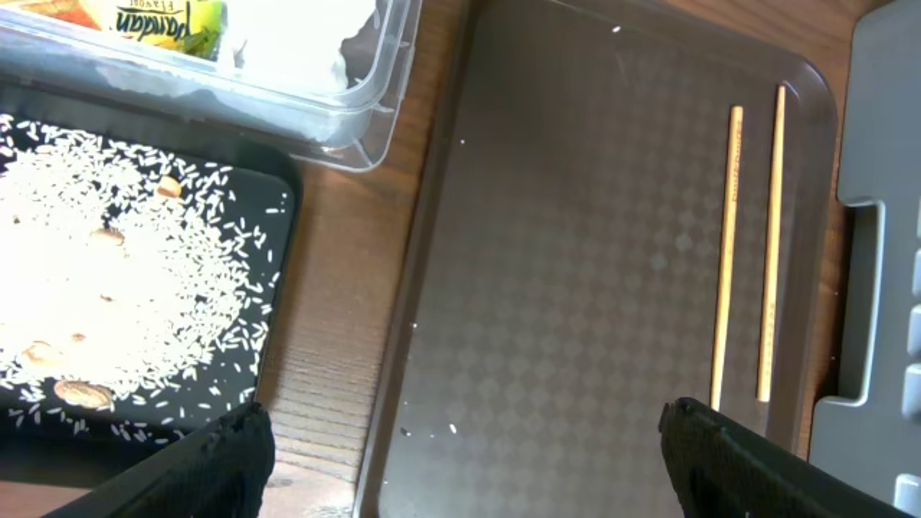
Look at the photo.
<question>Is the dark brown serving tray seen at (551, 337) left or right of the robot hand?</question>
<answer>right</answer>
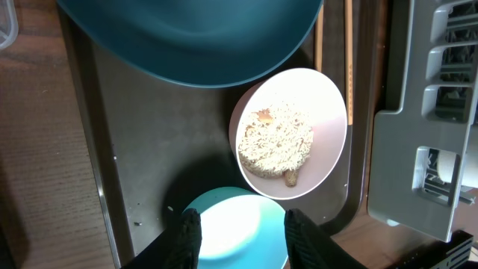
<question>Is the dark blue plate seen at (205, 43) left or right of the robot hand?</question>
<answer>left</answer>
